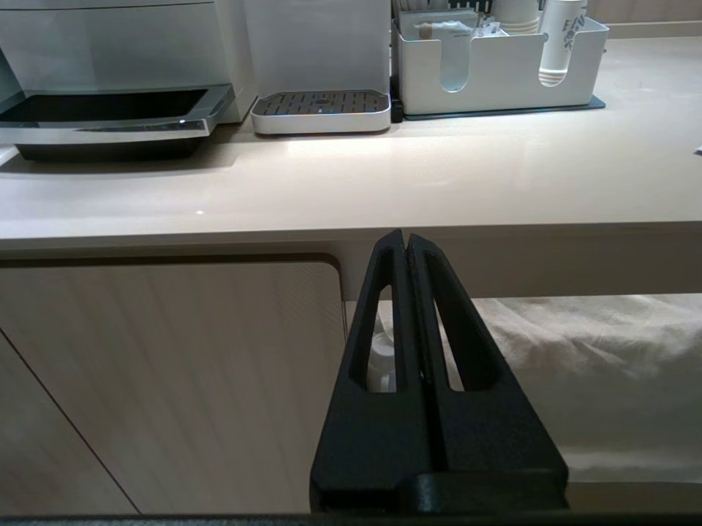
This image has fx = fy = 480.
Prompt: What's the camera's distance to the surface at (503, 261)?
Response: Close to 48.2 cm.

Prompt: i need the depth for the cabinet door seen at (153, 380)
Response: It's about 61.4 cm away.

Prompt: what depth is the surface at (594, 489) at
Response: Maybe 78.9 cm.

